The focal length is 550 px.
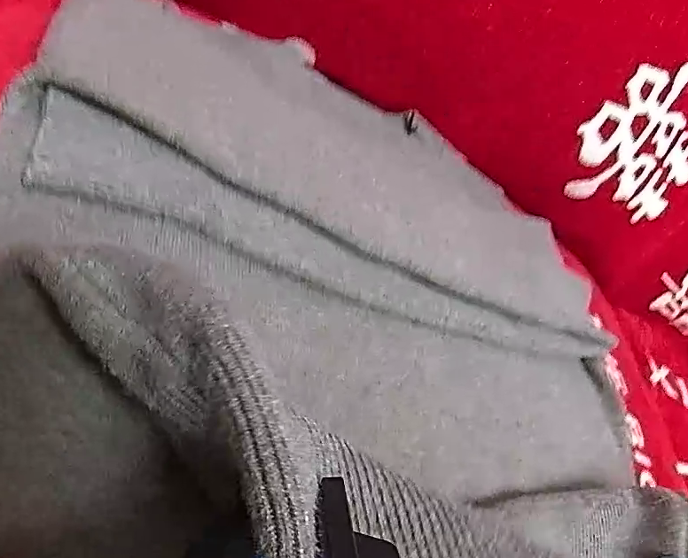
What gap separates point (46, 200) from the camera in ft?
0.558

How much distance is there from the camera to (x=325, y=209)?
0.841 ft

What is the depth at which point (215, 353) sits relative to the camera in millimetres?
122

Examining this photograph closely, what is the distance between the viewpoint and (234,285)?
0.204 metres

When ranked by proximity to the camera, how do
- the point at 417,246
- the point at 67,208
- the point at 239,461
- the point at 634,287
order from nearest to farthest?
the point at 239,461, the point at 67,208, the point at 417,246, the point at 634,287

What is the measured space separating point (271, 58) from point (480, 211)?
7.39 inches

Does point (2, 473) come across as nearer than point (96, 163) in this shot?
Yes

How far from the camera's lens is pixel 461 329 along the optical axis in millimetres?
282

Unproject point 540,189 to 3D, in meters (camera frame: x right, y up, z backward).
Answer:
(0.207, 0.098, -0.547)

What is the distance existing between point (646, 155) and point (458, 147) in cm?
21.8

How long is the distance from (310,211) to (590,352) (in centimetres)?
24.0

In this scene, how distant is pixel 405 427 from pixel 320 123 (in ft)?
0.685

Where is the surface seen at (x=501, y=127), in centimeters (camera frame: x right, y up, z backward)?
(14.8, 14.4, -48.6)

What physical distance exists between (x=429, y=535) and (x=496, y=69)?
0.415 meters

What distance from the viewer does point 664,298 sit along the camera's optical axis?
69.8 centimetres

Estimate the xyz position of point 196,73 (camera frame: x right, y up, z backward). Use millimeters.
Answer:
(-77, 114, -277)

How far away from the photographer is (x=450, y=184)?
1.378 ft

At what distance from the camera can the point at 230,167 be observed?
228mm

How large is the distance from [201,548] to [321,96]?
13.82 inches

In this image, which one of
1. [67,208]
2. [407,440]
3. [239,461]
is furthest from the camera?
[407,440]

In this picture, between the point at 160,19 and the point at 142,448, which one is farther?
the point at 160,19

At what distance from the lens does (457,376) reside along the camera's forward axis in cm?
26.0

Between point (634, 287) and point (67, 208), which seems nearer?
point (67, 208)
